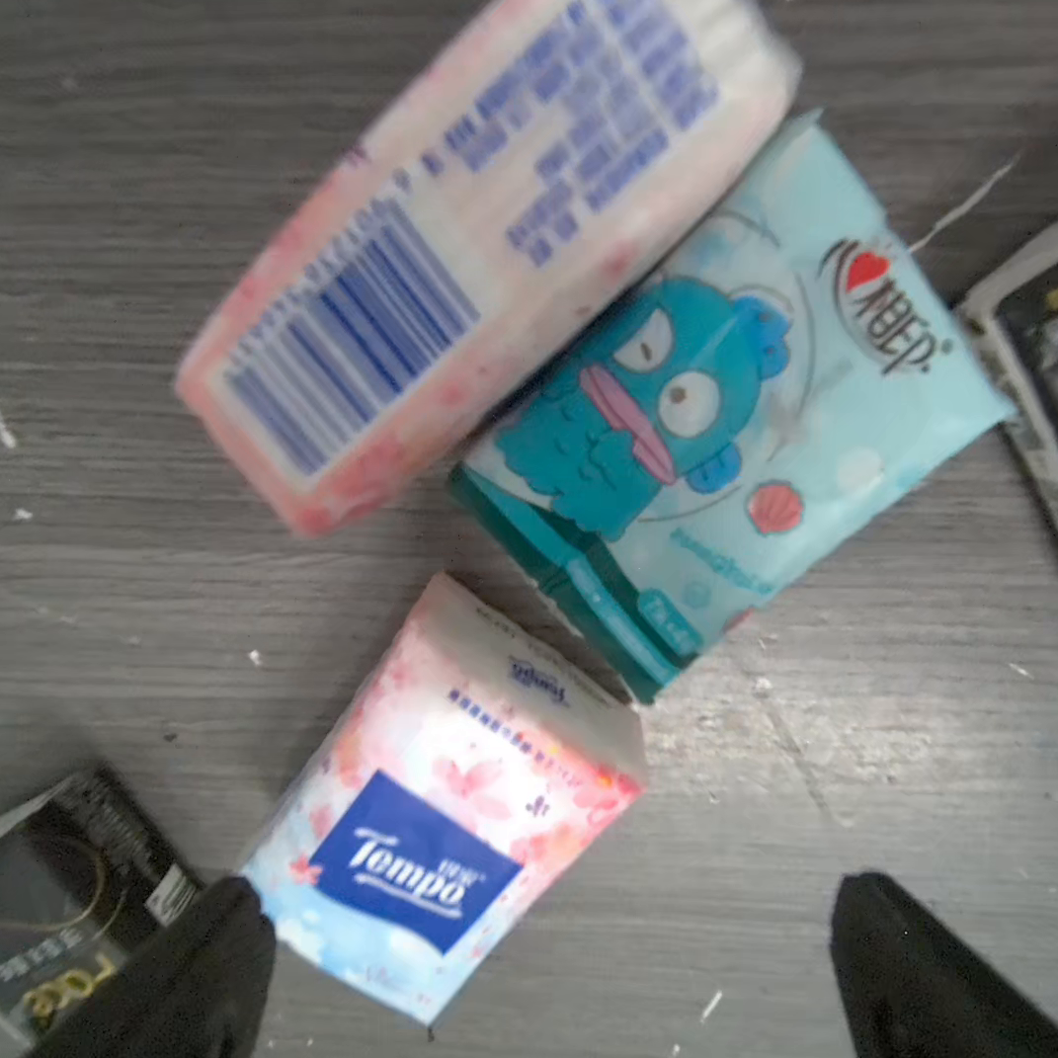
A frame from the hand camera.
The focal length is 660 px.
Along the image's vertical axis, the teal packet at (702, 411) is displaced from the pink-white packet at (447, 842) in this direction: up.
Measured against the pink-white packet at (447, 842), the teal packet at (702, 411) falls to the right in the image.
